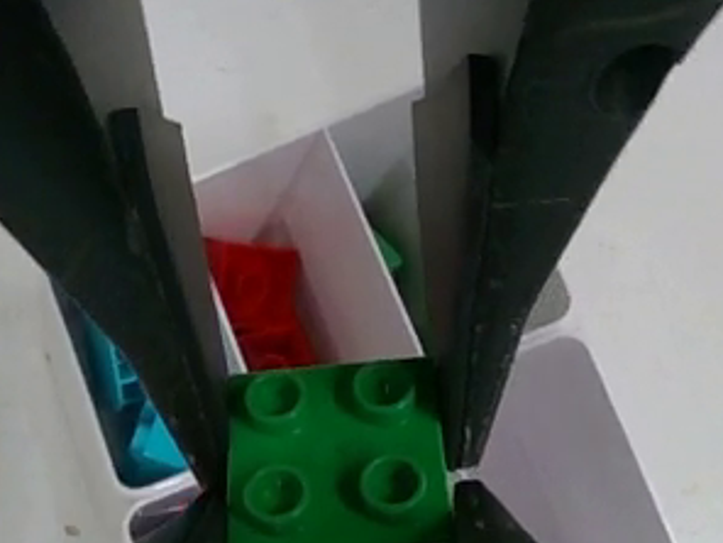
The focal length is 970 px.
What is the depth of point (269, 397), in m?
0.146
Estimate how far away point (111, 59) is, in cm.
9.5
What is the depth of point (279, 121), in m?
0.455
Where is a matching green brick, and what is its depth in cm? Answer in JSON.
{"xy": [335, 487], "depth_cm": 13.8}
